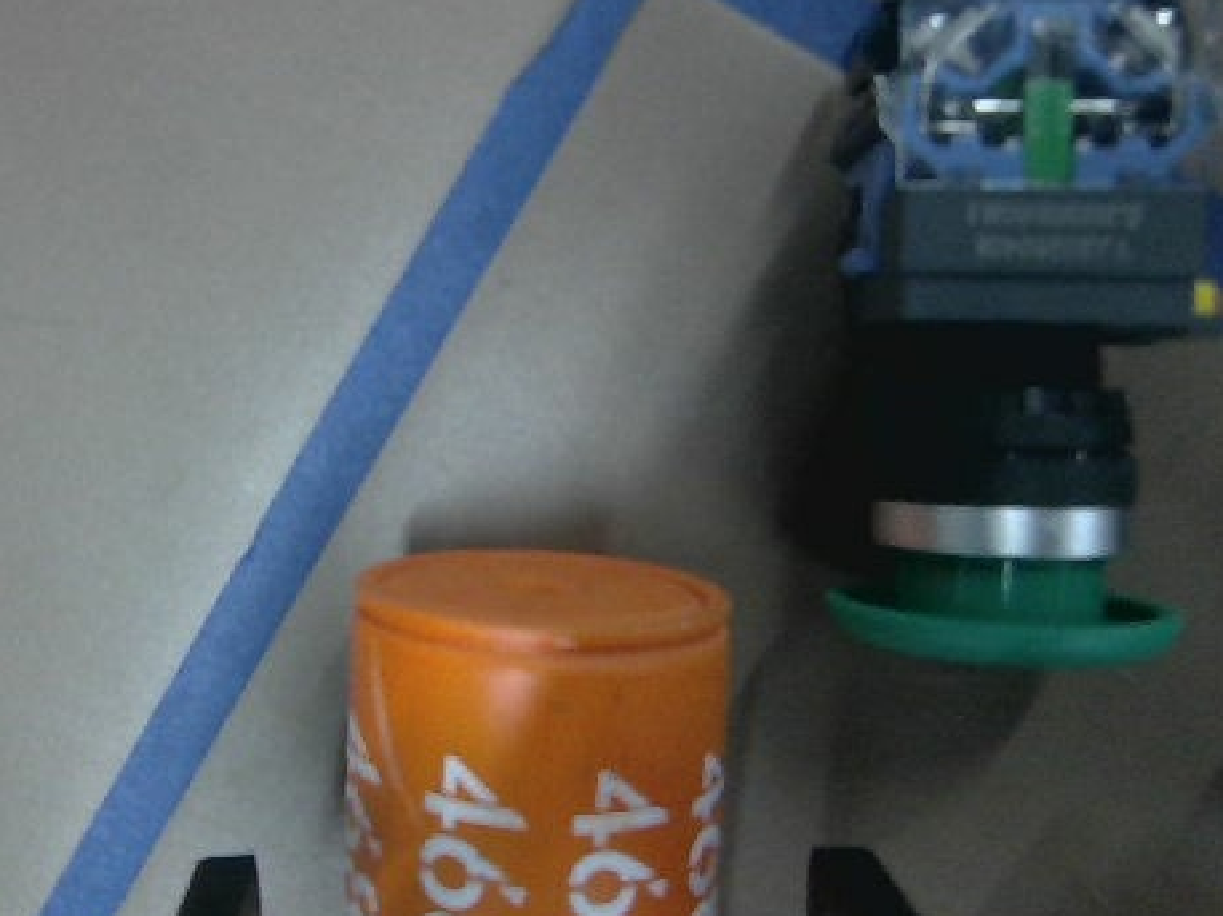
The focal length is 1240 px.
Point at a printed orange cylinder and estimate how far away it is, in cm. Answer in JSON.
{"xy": [540, 693], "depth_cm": 13.2}
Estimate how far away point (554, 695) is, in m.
0.131
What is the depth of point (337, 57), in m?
0.173
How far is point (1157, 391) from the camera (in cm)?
16.5
